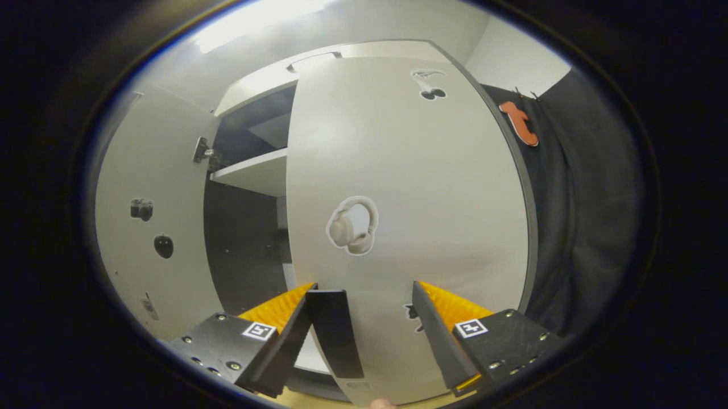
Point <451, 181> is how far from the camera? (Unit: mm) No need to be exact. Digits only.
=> 152
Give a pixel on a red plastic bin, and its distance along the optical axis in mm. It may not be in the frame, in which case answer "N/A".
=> N/A
